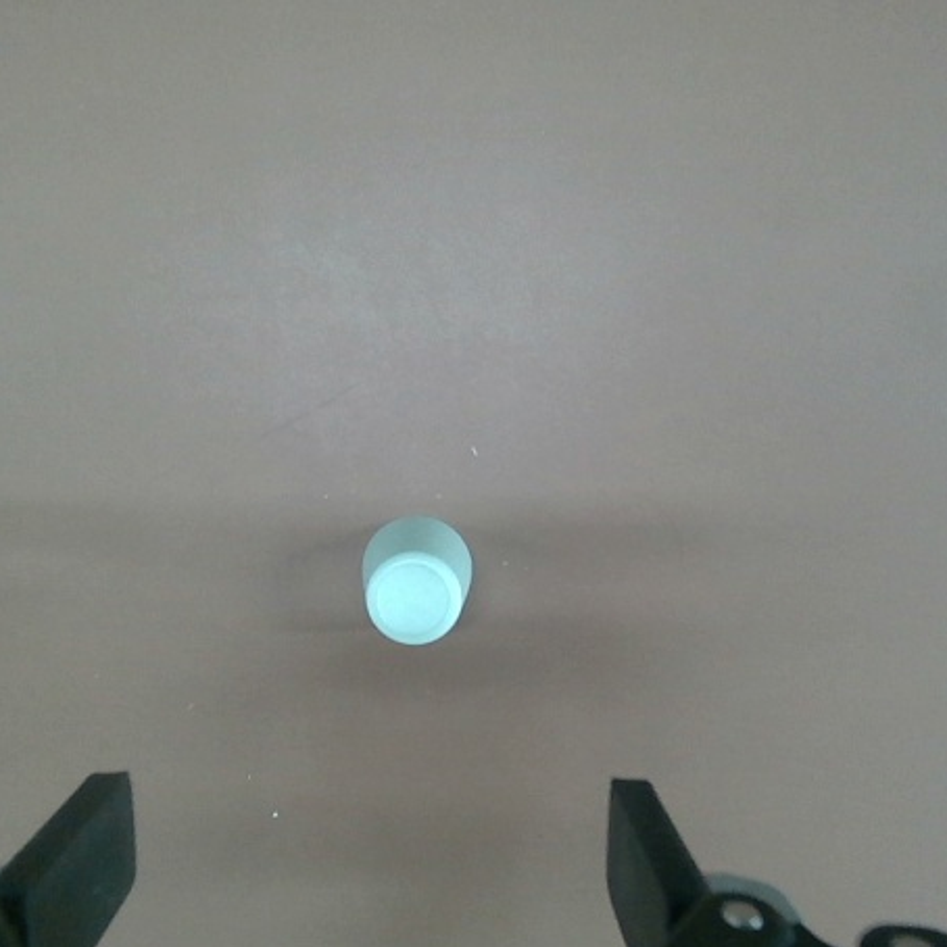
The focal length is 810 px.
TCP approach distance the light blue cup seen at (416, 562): 12.1 in
